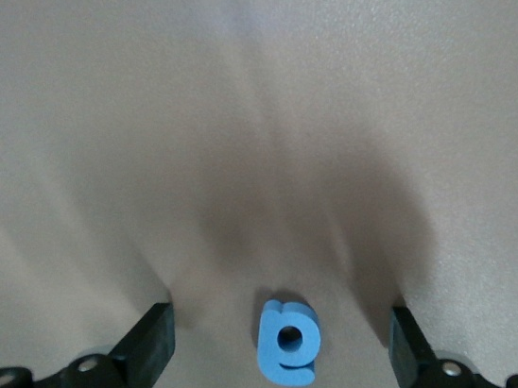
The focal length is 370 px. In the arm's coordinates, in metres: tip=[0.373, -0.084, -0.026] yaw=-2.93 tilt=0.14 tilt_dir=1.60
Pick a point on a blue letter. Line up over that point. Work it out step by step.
Blue letter: at (288, 342)
Going straight down, the gripper lands at: (282, 323)
Error right in the picture ≈ 0.005 m
Error up in the picture ≈ 0.004 m
Picture right, in the arm's axes = (cos(yaw), sin(yaw)) = (cos(-2.93), sin(-2.93)) = (-0.978, -0.210)
Picture up, in the arm's axes = (-sin(yaw), cos(yaw)) = (0.210, -0.978)
Move = error right × picture right + error up × picture up = 0.005 × (-0.978, -0.210) + 0.004 × (0.210, -0.978) = (-0.004, -0.005) m
New position = tip + move = (0.373, -0.084) + (-0.004, -0.005) = (0.369, -0.089) m
Length of the move = √((-0.004)² + (-0.005)²) = 0.006 m
Lined up before moving (within 0.02 m)? 0.006 < 0.02, so yes
